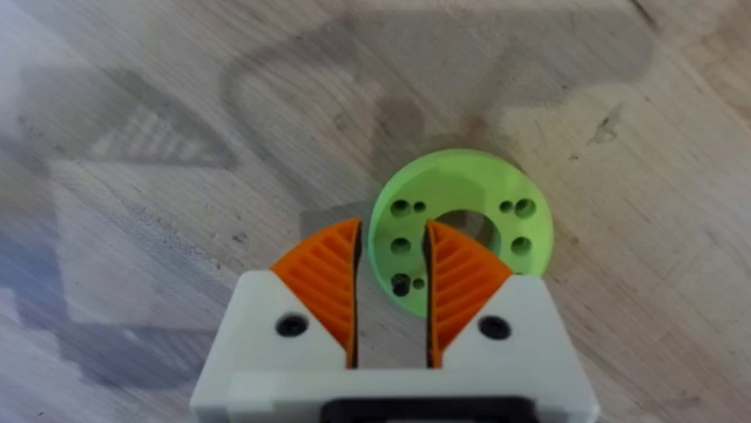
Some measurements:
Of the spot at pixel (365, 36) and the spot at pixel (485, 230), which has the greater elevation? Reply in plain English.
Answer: It's the spot at pixel (485, 230).
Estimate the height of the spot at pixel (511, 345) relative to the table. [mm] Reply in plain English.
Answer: Its height is 118 mm.
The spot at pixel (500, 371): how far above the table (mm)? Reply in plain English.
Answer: It's 129 mm up.
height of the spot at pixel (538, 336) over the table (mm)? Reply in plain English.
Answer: Its height is 115 mm.
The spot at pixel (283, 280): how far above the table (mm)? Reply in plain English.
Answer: Its height is 92 mm.
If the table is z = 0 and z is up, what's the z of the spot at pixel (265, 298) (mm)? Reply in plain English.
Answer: Its height is 101 mm.
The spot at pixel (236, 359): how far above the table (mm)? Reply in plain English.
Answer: It's 122 mm up.
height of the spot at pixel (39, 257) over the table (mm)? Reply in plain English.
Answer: It's 0 mm up.
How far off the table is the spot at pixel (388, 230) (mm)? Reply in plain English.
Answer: It's 46 mm up.
